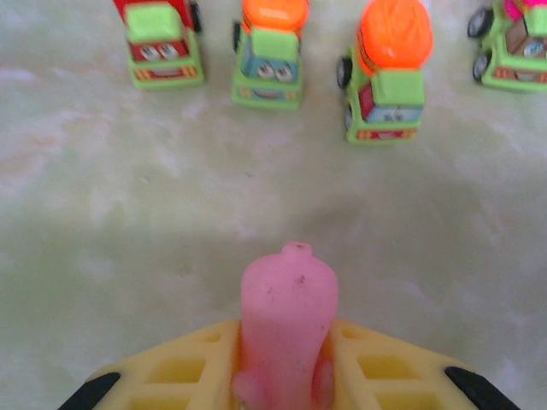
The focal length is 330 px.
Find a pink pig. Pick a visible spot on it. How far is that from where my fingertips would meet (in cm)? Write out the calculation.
Where the fingertips would meet: at (282, 335), depth: about 9.3 cm
Pink pig: at (288, 312), depth: about 7.7 cm
Forward = object depth - fingertip depth = 7.7 - 9.3 = -1.6 cm
Right of the fingertips: about 0.1 cm
Down from the fingertips: about -1.2 cm
Distance = sqrt(forward^2 + right^2 + down^2) = sqrt((-1.6)^2 + 0.1^2 + (-1.2)^2) = 2.0 cm
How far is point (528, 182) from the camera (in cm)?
14.6
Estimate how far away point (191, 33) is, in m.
0.138
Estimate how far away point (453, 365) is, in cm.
6.4
